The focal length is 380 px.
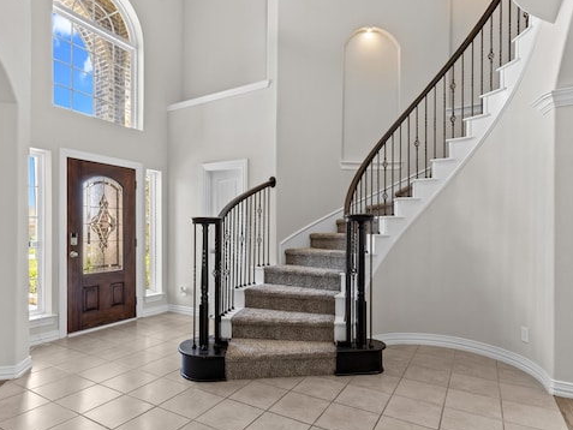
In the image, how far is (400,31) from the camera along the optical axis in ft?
16.8

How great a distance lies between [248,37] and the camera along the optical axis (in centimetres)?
546

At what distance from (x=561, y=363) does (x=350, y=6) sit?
15.2 feet

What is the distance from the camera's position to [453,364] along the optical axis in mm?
3404

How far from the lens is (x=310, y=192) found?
4907 mm

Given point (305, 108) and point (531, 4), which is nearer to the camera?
point (531, 4)

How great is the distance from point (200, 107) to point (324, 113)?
180cm

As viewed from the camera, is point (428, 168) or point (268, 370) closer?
point (268, 370)

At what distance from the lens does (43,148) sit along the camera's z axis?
410 centimetres

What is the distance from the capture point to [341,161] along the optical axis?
5.07 meters

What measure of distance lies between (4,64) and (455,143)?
4.03 metres

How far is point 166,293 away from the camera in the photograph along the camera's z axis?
5529 millimetres

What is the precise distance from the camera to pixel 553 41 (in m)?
2.90

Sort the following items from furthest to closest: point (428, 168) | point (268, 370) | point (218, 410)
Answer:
point (428, 168) → point (268, 370) → point (218, 410)

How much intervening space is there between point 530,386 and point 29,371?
4157 millimetres

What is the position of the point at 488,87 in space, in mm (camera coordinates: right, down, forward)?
(2594, -1642, 5031)

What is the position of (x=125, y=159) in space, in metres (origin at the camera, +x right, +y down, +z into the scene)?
(-2.17, -0.75, 5.02)

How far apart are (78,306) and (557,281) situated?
15.6 feet

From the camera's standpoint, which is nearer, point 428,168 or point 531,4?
point 531,4

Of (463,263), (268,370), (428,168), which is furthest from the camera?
(428,168)

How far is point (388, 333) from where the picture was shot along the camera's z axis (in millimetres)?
3928

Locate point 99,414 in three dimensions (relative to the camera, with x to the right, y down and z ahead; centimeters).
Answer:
(-126, 134, 242)

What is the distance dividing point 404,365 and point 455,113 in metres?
3.47
